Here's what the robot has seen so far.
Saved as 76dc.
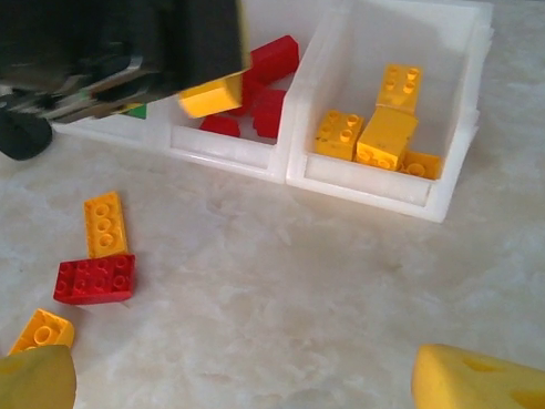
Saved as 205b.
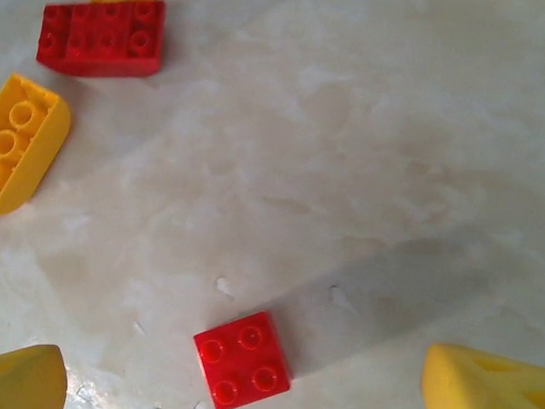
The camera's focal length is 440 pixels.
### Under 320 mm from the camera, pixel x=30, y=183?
yes

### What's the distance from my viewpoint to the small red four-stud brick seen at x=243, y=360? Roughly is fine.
170 mm

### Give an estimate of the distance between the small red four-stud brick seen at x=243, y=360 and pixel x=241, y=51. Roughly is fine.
145 mm

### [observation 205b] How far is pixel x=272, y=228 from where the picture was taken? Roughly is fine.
200 mm

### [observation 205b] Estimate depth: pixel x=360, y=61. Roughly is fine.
210 mm

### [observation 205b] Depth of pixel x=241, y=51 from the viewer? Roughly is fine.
217 mm

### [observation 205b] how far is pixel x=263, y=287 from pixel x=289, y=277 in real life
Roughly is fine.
13 mm

